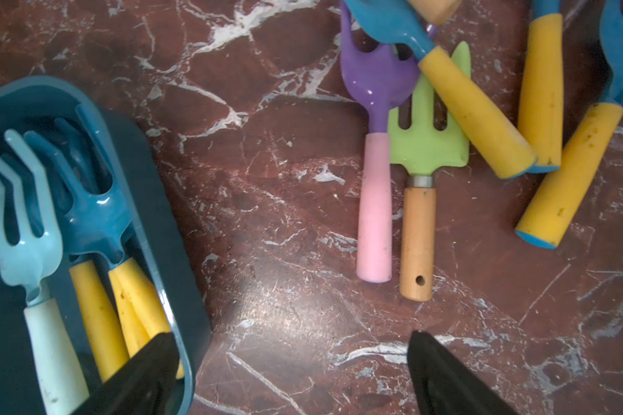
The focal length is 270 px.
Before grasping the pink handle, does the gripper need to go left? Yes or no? No
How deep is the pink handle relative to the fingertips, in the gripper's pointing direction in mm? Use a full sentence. In the gripper's forward direction, the gap from the tips to the pink handle measures 107 mm.
